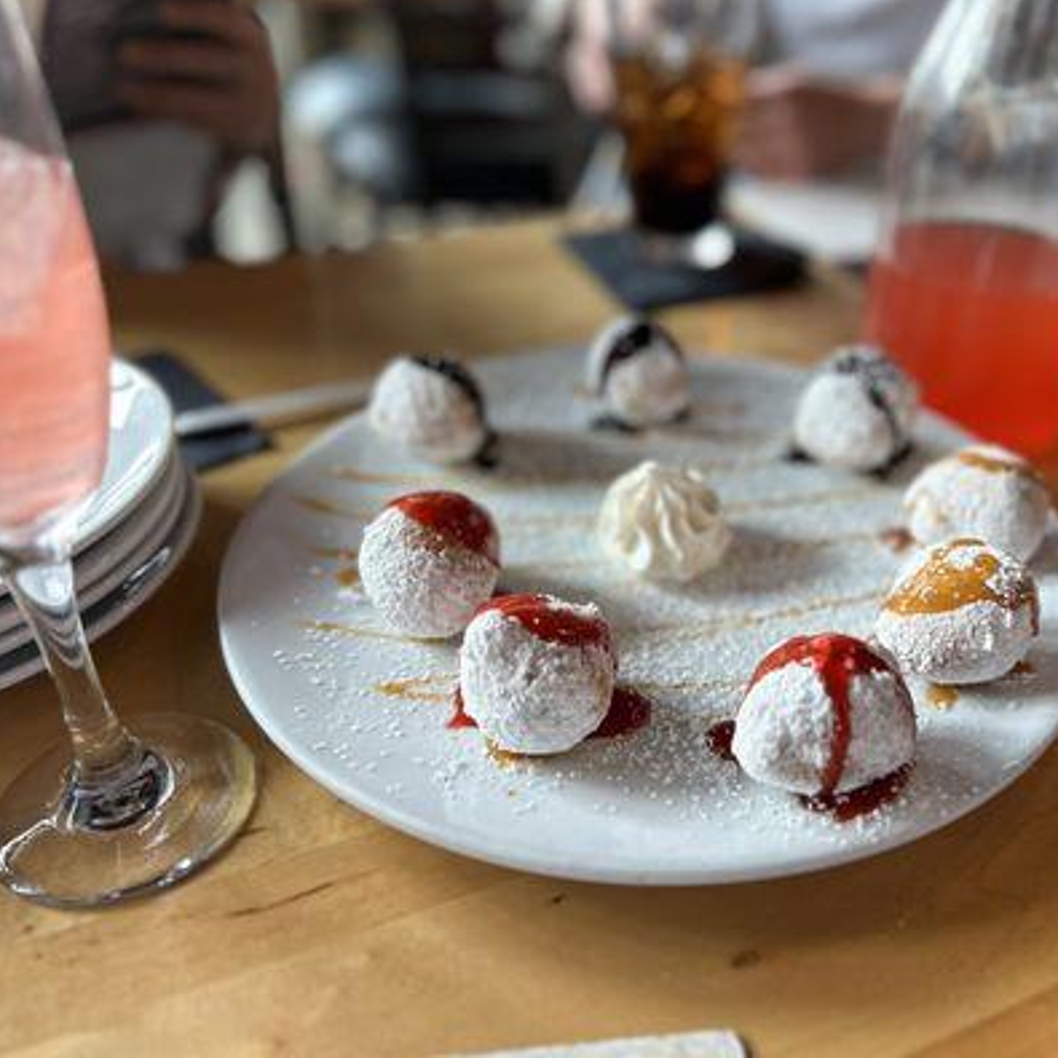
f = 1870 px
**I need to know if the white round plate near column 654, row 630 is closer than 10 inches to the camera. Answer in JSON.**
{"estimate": false}

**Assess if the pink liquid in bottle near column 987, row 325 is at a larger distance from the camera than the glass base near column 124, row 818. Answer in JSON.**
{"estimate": true}

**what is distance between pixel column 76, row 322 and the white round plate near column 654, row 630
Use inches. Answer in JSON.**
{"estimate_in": 7.6}

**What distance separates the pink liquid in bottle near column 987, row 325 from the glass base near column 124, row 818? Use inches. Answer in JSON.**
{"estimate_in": 13.6}

